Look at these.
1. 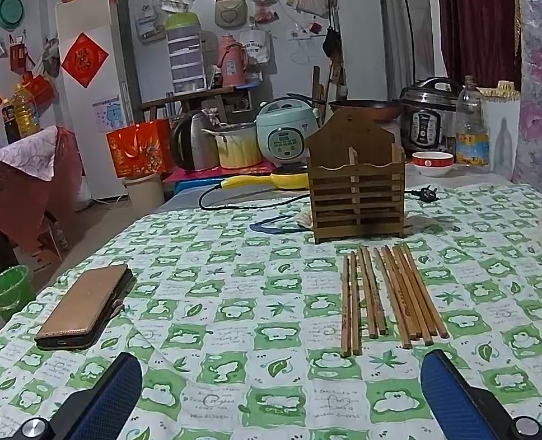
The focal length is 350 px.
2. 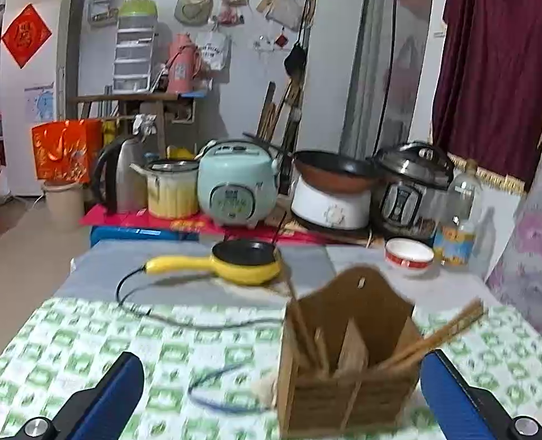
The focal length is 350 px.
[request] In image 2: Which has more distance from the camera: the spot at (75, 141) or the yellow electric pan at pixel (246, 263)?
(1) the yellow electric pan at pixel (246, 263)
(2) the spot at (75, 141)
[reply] 2
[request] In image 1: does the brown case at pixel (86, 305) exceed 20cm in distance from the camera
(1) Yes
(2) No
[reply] 1
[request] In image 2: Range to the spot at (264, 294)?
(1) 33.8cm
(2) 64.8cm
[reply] 2
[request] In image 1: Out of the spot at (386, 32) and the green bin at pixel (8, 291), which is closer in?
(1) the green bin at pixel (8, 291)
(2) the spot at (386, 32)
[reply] 1
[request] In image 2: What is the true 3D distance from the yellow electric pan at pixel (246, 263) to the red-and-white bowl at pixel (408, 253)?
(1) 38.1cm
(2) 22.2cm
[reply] 1
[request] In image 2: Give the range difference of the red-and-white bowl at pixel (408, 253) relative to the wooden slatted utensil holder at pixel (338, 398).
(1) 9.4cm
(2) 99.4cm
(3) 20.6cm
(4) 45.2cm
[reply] 4
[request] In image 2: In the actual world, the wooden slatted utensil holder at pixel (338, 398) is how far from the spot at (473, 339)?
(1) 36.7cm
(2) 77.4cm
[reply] 1
